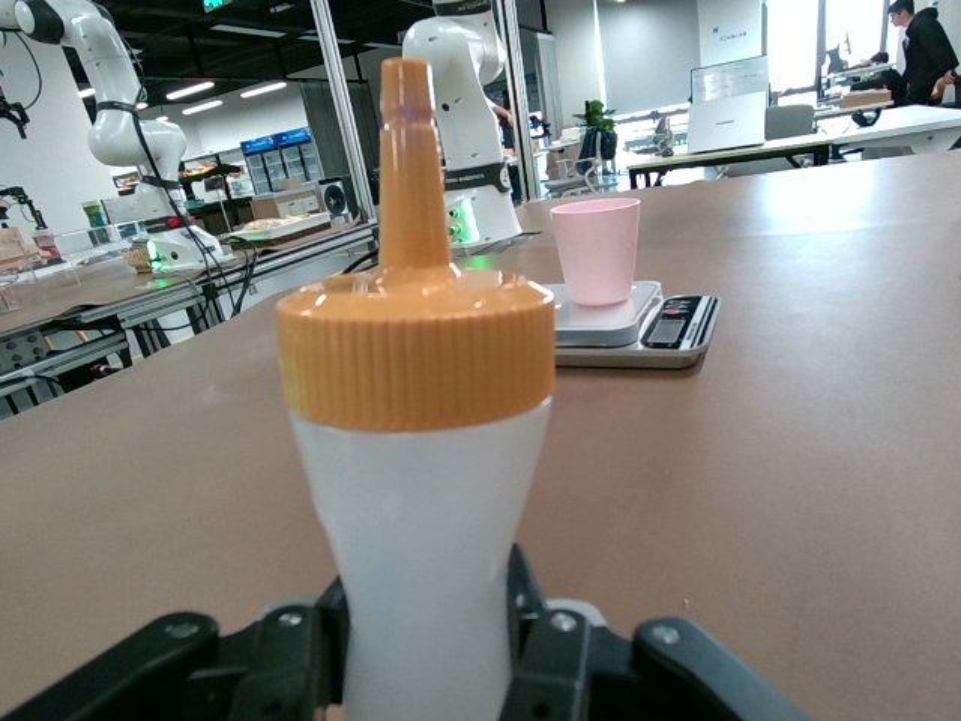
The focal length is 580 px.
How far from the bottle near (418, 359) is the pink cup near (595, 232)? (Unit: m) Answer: 0.417 m
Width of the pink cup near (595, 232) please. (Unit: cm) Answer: 6.4 cm
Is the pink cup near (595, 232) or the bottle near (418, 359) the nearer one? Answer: The bottle
